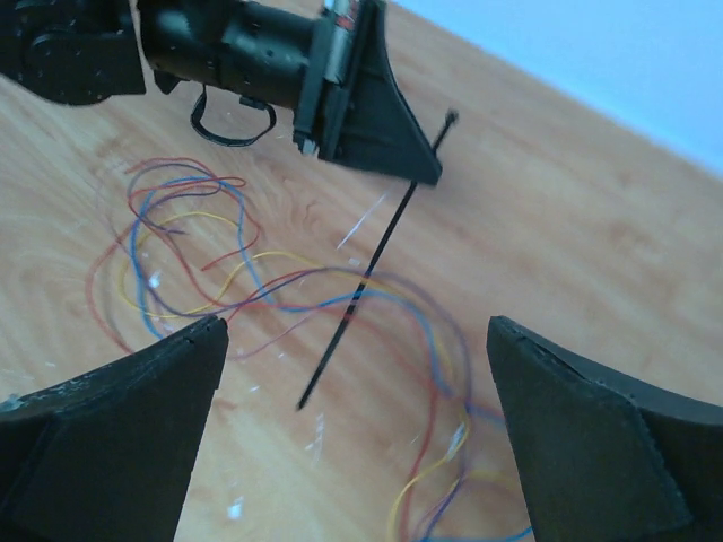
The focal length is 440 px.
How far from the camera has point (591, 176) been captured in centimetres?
43.9

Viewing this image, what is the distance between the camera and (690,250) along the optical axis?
39.5 centimetres

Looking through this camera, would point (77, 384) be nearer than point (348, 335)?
Yes

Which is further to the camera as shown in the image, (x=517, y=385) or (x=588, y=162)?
(x=588, y=162)

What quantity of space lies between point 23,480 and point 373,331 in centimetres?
27.7

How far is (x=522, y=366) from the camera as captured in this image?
4.72 inches

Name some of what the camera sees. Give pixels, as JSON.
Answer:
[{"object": "tie", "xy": [391, 227]}]

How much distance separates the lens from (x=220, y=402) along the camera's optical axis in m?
0.295

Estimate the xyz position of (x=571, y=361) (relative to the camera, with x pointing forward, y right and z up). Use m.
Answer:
(0.102, 0.050, -0.022)

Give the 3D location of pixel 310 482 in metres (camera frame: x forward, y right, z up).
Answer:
(0.272, -0.030, -0.134)

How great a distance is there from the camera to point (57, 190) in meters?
0.385

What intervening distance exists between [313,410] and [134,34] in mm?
248

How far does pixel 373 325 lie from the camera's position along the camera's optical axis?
0.334 m

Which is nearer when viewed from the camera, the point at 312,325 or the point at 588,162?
the point at 312,325

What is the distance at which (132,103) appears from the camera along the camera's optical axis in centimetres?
45.4

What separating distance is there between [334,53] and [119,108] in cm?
30.9

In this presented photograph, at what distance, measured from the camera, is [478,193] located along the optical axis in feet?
1.364

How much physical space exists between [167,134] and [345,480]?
0.357 m
